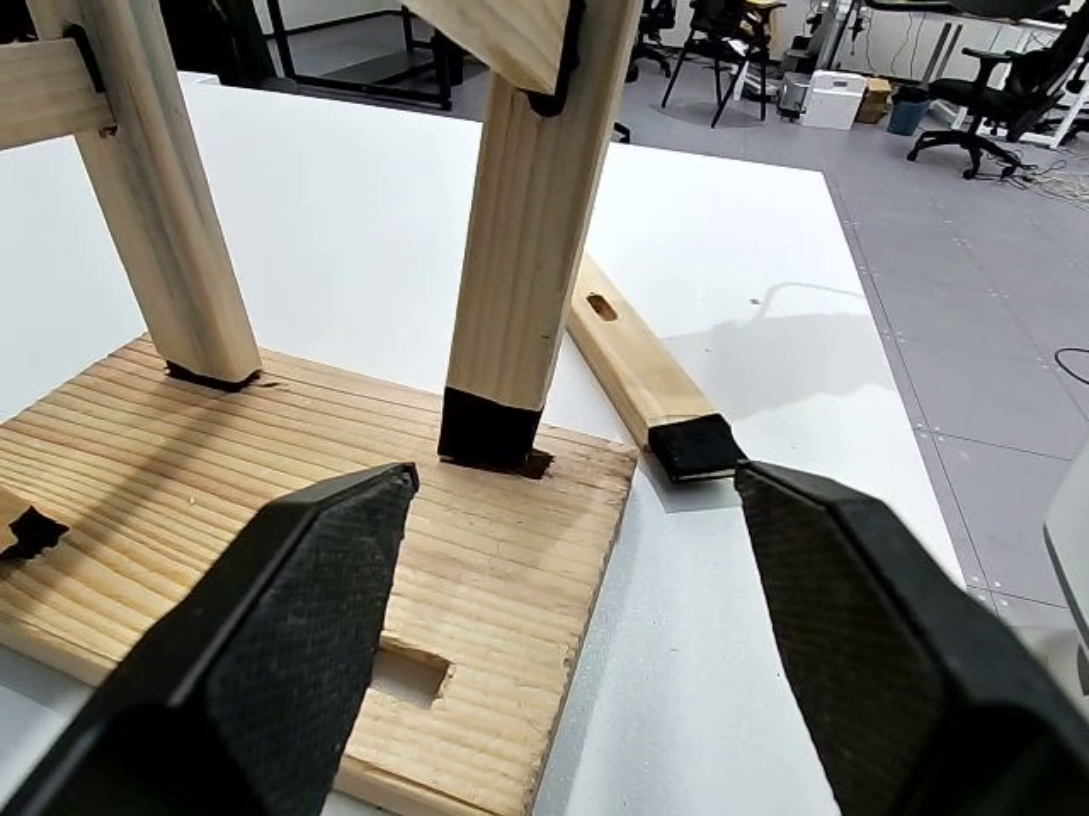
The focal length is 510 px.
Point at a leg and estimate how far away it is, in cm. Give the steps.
Location: (538, 169)
Edges: (472, 213), (583, 240)
Span in the image = √((583 − 472)² + (240 − 213)²) = 114 px
Actual span ≈ 3.7 cm
Depth = focal length × actual span ÷ span in the image = 510 × 3.7 ÷ 114 = 16.6 cm
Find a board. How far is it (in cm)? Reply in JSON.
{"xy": [153, 463], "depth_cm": 19.2}
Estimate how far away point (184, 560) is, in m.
0.169
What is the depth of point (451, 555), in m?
0.178
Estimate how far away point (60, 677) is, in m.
0.160
